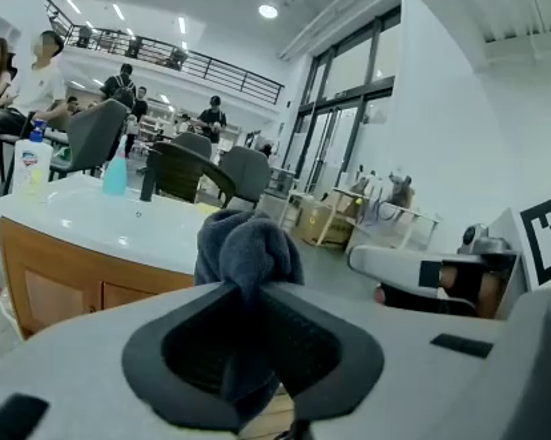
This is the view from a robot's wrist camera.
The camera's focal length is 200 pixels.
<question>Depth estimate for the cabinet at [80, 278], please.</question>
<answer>around 0.32 metres</answer>
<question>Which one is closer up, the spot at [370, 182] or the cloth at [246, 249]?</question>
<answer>the cloth at [246, 249]</answer>
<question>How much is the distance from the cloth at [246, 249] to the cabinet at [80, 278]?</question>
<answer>around 0.47 metres</answer>
